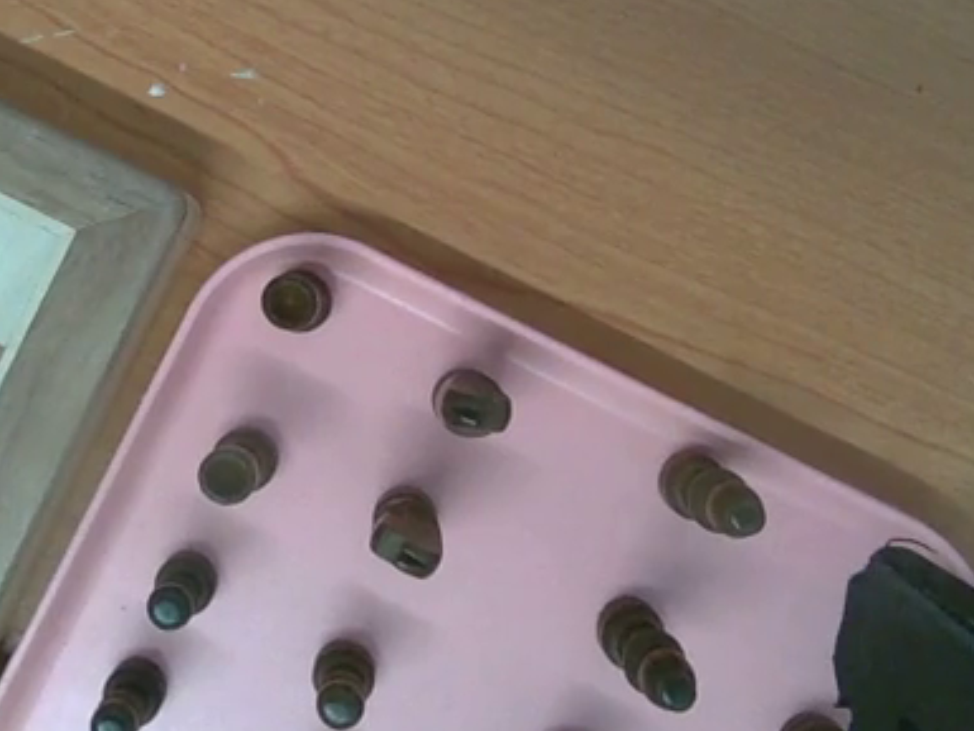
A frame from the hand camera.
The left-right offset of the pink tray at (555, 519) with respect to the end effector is 5 centimetres to the right.
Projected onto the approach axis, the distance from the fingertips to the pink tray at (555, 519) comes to 13 centimetres.
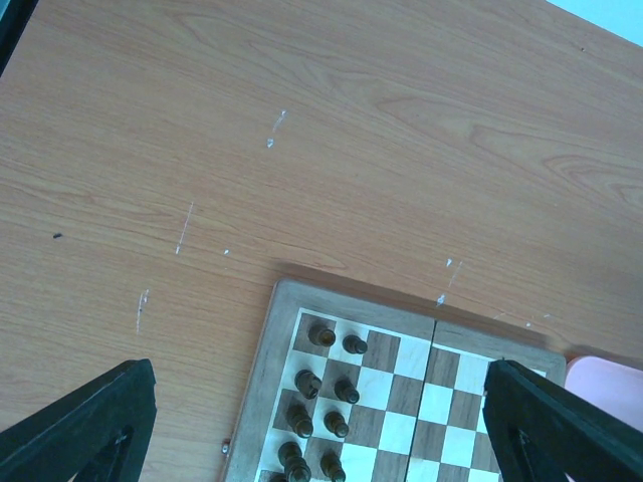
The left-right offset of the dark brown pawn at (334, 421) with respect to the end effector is 1 centimetre to the right.
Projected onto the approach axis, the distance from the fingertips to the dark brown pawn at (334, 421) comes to 15 centimetres.
